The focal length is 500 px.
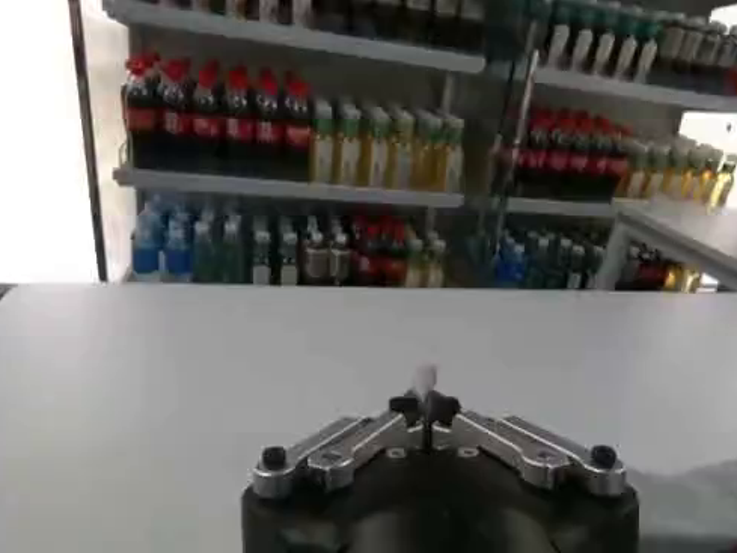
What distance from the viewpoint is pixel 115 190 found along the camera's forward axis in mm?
1268

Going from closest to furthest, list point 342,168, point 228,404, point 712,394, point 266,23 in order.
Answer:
point 228,404
point 712,394
point 266,23
point 342,168

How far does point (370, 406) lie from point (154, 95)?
1043mm

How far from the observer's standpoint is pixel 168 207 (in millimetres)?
1451

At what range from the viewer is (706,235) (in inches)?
43.64

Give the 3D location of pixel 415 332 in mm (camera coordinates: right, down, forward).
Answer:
(51, 61, 538)

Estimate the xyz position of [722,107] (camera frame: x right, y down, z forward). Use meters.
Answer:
(1.127, -0.537, 1.519)

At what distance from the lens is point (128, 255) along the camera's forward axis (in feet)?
4.597

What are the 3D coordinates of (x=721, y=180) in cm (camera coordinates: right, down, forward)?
(117.0, -32.0, 158.2)

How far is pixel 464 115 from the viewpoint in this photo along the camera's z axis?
4.519 ft

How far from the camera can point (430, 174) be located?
1.378 m

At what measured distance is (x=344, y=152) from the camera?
4.266ft

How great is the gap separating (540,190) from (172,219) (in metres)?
1.056

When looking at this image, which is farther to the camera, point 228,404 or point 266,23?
point 266,23

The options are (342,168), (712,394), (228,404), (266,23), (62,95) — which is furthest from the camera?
(62,95)

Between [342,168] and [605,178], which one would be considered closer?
[342,168]

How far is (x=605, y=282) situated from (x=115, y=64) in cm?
151.6

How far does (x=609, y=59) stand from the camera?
1403 millimetres

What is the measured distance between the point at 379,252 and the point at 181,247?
0.523 meters

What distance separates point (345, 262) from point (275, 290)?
80.8cm

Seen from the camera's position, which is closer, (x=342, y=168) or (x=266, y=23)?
(x=266, y=23)

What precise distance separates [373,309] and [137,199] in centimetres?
120.4

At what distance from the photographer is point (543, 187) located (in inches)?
58.62
